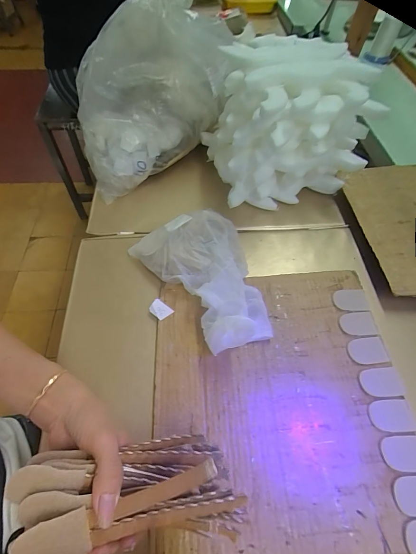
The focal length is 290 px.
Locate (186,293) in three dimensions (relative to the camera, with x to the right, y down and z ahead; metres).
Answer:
(-0.029, 0.022, 0.398)

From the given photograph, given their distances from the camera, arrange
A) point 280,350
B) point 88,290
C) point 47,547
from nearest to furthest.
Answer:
1. point 47,547
2. point 280,350
3. point 88,290

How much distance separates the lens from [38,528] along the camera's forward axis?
0.630 feet

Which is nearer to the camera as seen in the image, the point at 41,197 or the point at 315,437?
the point at 315,437

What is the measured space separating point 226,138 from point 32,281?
1.077 m

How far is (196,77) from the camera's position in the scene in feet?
1.547

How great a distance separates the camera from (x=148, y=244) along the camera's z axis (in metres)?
0.431

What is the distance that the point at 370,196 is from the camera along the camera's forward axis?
49.5 centimetres

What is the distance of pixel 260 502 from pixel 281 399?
9.9cm

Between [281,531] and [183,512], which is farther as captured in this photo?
[281,531]

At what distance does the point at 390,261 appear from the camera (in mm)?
417

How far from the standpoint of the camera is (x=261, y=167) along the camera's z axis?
1.446 ft

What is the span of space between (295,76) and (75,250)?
3.734 ft

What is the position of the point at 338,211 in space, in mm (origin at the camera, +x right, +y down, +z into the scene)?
(229, -115, 511)

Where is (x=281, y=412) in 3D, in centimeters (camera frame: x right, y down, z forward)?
(8.2, 15.2, 32.6)

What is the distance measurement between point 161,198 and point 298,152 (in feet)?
0.796

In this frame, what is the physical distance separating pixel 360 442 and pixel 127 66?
58.1 centimetres

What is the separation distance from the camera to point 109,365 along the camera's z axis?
0.353 metres

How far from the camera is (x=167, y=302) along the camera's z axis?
0.393 meters

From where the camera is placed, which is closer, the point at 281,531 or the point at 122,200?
the point at 281,531

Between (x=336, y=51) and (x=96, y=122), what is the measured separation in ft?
1.298

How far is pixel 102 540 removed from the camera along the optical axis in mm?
201

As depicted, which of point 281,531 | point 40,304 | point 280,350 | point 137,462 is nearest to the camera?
point 137,462
